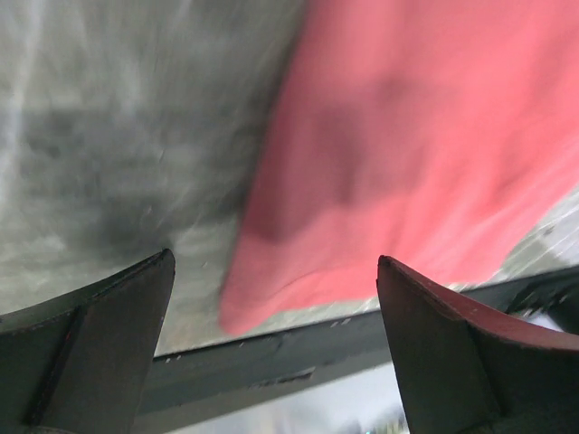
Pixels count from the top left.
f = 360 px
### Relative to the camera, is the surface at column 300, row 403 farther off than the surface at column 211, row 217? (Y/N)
Y.

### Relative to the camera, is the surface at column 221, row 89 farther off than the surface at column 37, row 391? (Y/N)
Y.

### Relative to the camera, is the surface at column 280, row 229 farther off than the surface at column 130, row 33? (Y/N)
Y.

